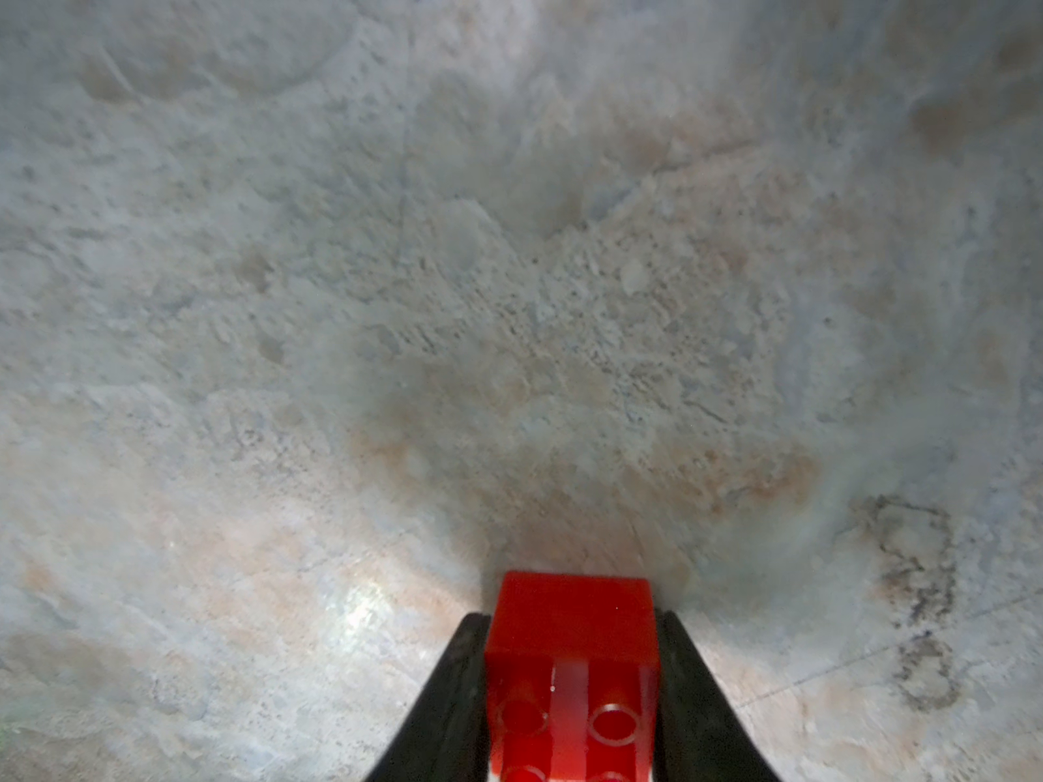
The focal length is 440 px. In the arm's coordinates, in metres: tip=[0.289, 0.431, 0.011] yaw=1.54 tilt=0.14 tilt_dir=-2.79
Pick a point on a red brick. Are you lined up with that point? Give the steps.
Red brick: pixel (573, 670)
Going straight down, the gripper lands at: (566, 636)
Offset right in the picture ≈ 0.002 m
Offset up in the picture ≈ 0.010 m (measured parallel to the ground, though from here the point appears below the landing spot)
Picture right, in the arm's axes = (cos(yaw), sin(yaw)) = (cos(1.54), sin(1.54)) = (0.031, 1.000)
Picture up, in the arm's axes = (-sin(yaw), cos(yaw)) = (-1.000, 0.031)
Move = offset right × picture right + offset up × picture up = 0.002 × (0.031, 1.000) + 0.010 × (-1.000, 0.031) = (-0.010, 0.002) m
New position = tip + move = (0.289, 0.431) + (-0.010, 0.002) = (0.279, 0.433) m
Distance to move = √((-0.010)² + 0.002²) = 0.010 m
Lined up (within 0.02 m)? 0.010 < 0.02, so yes
